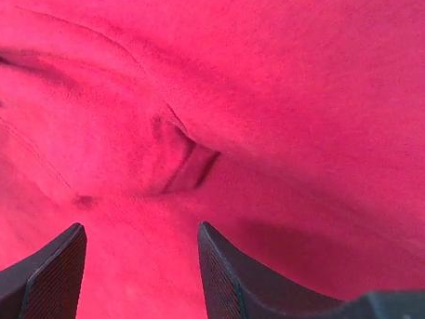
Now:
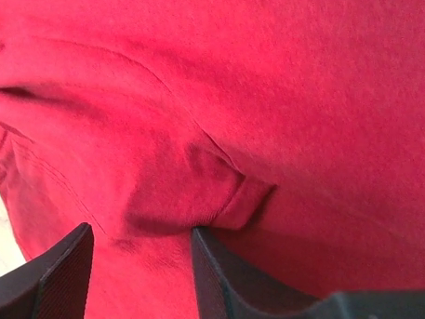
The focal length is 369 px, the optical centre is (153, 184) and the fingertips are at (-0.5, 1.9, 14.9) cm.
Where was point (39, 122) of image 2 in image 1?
[15, 86]
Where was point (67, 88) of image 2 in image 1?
[44, 59]
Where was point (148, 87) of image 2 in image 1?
[125, 65]
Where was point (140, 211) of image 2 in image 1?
[103, 170]
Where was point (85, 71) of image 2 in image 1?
[67, 44]
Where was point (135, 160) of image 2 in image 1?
[106, 126]
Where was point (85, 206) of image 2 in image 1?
[51, 166]
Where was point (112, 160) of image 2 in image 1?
[84, 126]
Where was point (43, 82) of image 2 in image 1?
[24, 49]
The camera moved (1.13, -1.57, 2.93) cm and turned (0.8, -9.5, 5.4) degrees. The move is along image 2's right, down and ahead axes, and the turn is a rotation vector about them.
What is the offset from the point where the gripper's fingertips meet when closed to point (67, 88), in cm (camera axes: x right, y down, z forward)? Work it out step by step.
Match in image 1: (44, 59)
Lens distortion: small
Without the rotation = (44, 59) rotated by (-0.8, 9.5, -5.4) degrees = (98, 77)
Disparity in x = 98 - 67 = 31 px
Pixels from centre = 98 - 153 = -55 px
Depth = (focal length * move right - pixels from centre * move ahead) / disparity = (369 * 1.13 - (-55) * 2.93) / 31 = (416.97 - (-161.15)) / 31 = 578.12 / 31 = 18.6 cm
Right of the camera = (x - centre x) * depth / focal length = (67 - 153) * 18.6 / 369 = -4.3 cm
Down from the camera = (y - centre y) * depth / focal length = (88 - 184) * 18.6 / 369 = -4.8 cm
From the fingertips = (right, down, depth) - fingertips = (-4.3, -4.8, 18.6) - (-0.5, 1.9, 14.9) = (-3.8, -6.7, 3.7) cm
Would the fingertips close on that exact spot? no
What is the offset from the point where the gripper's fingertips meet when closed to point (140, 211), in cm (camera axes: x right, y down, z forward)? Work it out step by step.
Match in image 1: (103, 170)
Lens distortion: small
Without the rotation = (103, 170) rotated by (-0.8, 9.5, -5.4) degrees = (164, 177)
Disparity in y = 177 - 211 = -34 px
Pixels from centre = 177 - 184 = -7 px
Depth = (focal length * move down - pixels from centre * move ahead) / disparity = (369 * (-1.57) - (-7) * 2.93) / (-34) = (-579.33 - (-20.51)) / (-34) = -558.82 / (-34) = 16.4 cm
Right of the camera = (x - centre x) * depth / focal length = (140 - 153) * 16.4 / 369 = -0.6 cm
Down from the camera = (y - centre y) * depth / focal length = (211 - 184) * 16.4 / 369 = 1.2 cm
From the fingertips = (right, down, depth) - fingertips = (-0.6, 1.2, 16.4) - (-0.5, 1.9, 14.9) = (-0.1, -0.7, 1.5) cm
Would the fingertips close on that exact spot? maybe
